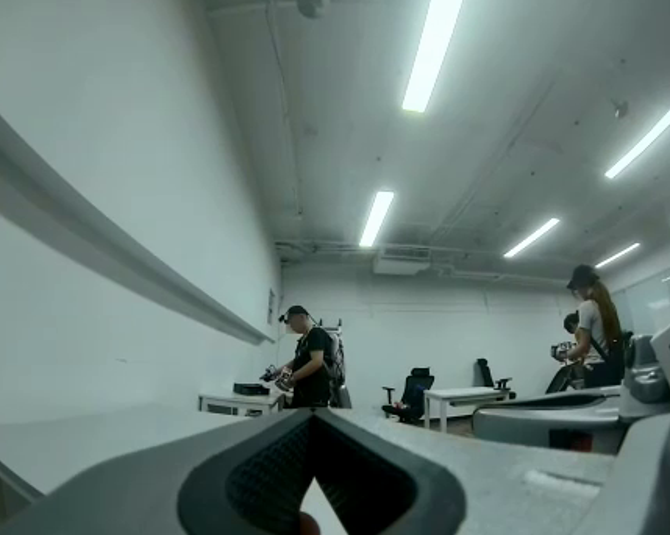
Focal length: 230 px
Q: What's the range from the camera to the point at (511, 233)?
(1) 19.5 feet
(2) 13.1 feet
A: (2)
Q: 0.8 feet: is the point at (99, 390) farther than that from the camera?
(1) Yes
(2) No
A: (1)
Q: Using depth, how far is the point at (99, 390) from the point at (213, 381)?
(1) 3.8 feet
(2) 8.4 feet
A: (1)
